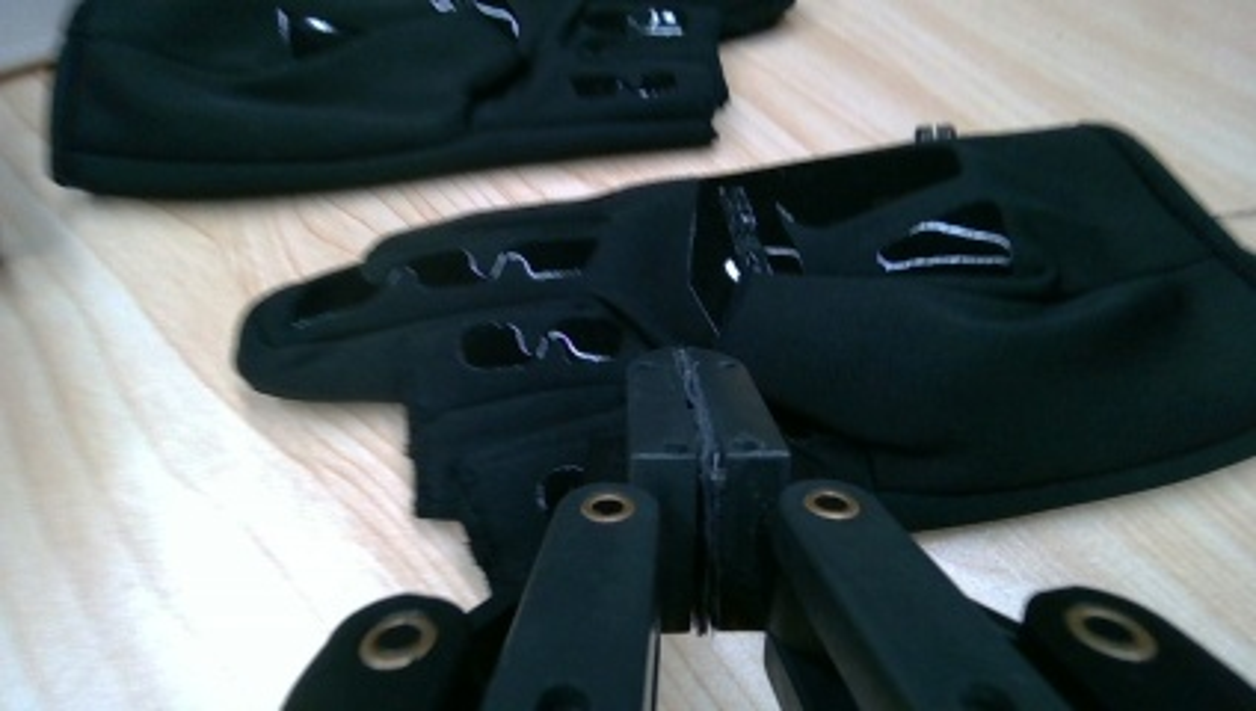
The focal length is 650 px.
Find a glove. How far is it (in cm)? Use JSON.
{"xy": [238, 96], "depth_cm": 17.2}
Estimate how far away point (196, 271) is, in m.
0.158
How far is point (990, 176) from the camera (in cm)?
15.7
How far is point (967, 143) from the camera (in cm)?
16.6
